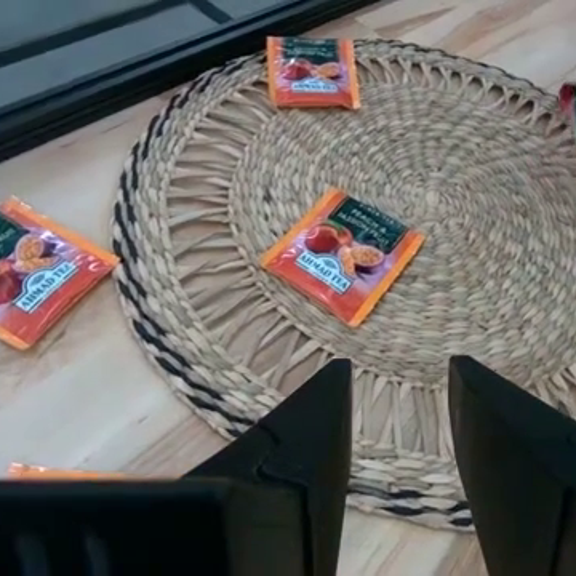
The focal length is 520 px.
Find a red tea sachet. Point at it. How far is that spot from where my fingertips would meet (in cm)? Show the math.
Where the fingertips would meet: at (405, 383), depth ≈ 11.0 cm
Red tea sachet: at (312, 66), depth ≈ 38.4 cm
Forward = object depth - fingertip depth = 38.4 - 11.0 = 27.4 cm
Right of the fingertips ≈ -4.3 cm
Down from the fingertips ≈ -18.7 cm
Distance = √(forward² + right² + down²) = √(27.4² + (-4.3)² + (-18.7)²) = 33.5 cm
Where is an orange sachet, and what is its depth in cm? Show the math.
Pixel: (348, 248)
Edge pixels: (300, 221), (391, 283)
Size in the image = √((391 - 300)² + (283 - 221)²) = 110 px
Physical size ≈ 6.4 cm
Depth = focal length · physical size / size in the image = 520 · 6.4 / 110 = 30.3 cm
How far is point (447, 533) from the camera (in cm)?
22.3
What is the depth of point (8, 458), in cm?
20.9
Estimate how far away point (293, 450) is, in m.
0.067
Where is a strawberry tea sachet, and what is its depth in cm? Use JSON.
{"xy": [18, 266], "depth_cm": 25.7}
